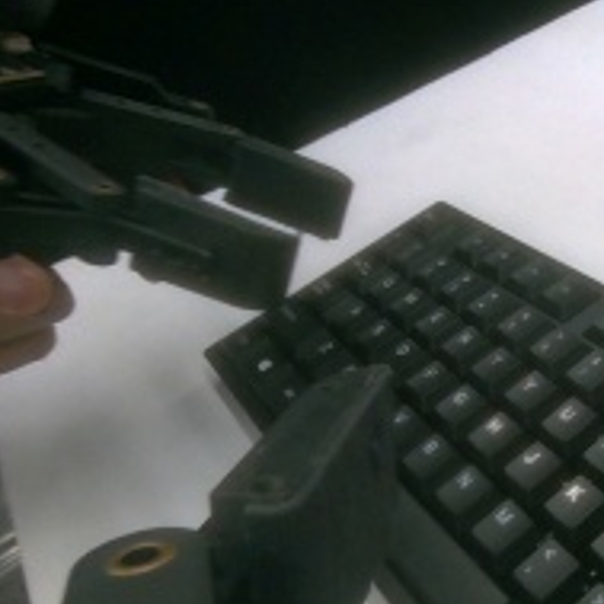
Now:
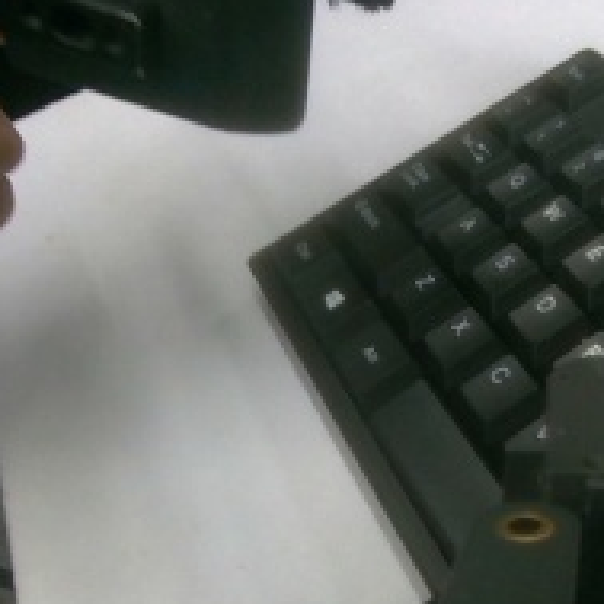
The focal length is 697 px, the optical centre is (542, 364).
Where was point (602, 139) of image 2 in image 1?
[444, 253]
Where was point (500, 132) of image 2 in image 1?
[380, 255]
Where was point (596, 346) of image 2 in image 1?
[431, 369]
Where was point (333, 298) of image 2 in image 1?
[264, 365]
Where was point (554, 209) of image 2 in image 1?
[411, 296]
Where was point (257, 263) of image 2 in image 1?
[210, 352]
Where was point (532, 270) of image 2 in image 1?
[395, 332]
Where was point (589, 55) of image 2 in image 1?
[440, 205]
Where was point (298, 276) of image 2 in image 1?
[240, 355]
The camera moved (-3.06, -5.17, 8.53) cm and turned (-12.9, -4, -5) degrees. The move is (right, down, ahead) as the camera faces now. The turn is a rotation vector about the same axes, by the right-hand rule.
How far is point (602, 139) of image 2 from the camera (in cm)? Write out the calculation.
Match in image 1: (444, 253)
Lens distortion: small
Without the rotation = (444, 253) rotated by (12.9, 4, 5) degrees = (506, 78)
Parallax in x = 506 − 602 = -96 px
Pixels from centre = 506 − 542 = -36 px
Depth = (focal length × move right − pixels from centre × move ahead) / parallax = (697 × (-3.06) − (-36) × 8.53) / (-96) = (-2132.82 − (-307.08)) / (-96) = -1825.74 / (-96) = 19.0 cm
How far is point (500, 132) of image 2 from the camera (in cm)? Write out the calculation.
Match in image 1: (380, 255)
Lens distortion: small
Without the rotation = (380, 255) rotated by (12.9, 4, 5) degrees = (439, 76)
Parallax in x = 439 − 500 = -61 px
Pixels from centre = 439 − 542 = -103 px
Depth = (focal length × move right − pixels from centre × move ahead) / parallax = (697 × (-3.06) − (-103) × 8.53) / (-61) = (-2132.82 − (-878.59)) / (-61) = -1254.23 / (-61) = 20.6 cm
